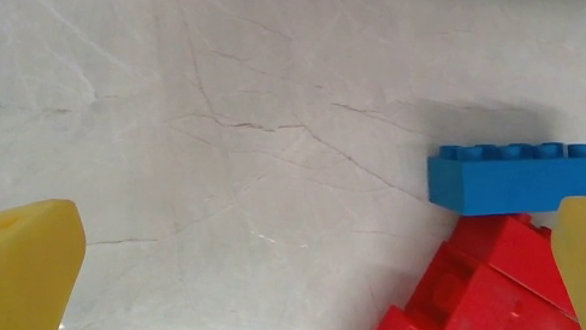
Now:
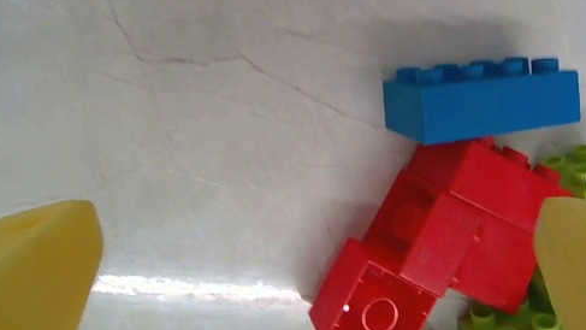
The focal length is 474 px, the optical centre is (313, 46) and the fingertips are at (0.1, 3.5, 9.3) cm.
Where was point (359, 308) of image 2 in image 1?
out of view
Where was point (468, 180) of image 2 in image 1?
[506, 253]
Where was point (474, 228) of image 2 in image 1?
[512, 303]
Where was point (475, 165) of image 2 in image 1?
[513, 240]
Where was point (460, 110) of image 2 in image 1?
[498, 185]
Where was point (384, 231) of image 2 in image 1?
[425, 301]
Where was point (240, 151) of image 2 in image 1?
[295, 211]
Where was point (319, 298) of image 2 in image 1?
out of view
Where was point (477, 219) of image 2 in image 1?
[515, 294]
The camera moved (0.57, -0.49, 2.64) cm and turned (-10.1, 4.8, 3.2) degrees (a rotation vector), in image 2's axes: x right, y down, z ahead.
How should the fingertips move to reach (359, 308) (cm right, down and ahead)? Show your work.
Same point in image 1: out of view, so can't triangulate
Depth by eye: about 16.1 cm
Right of the camera = (x - centre x) * depth / focal length = (359 - 313) * 16.1 / 474 = 1.6 cm
Down from the camera = (y - centre y) * depth / focal length = (308 - 46) * 16.1 / 474 = 8.9 cm
Offset = (right, down, depth) - fingertips = (1.6, 8.9, 16.1) - (0.1, 3.5, 9.3) = (1.5, 5.4, 6.8) cm
Between the fingers? no
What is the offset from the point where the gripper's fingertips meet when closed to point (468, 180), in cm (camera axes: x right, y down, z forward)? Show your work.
Same point in image 1: (506, 253)
Lens distortion: small, but there's too little parallax to triangulate reliably
Depth by eye: about 15.9 cm
Right of the camera = (x - centre x) * depth / focal length = (468 - 313) * 15.9 / 474 = 5.2 cm
Down from the camera = (y - centre y) * depth / focal length = (180 - 46) * 15.9 / 474 = 4.5 cm
Offset = (right, down, depth) - fingertips = (5.2, 4.5, 15.9) - (0.1, 3.5, 9.3) = (5.1, 1.0, 6.6) cm
Between the fingers? no
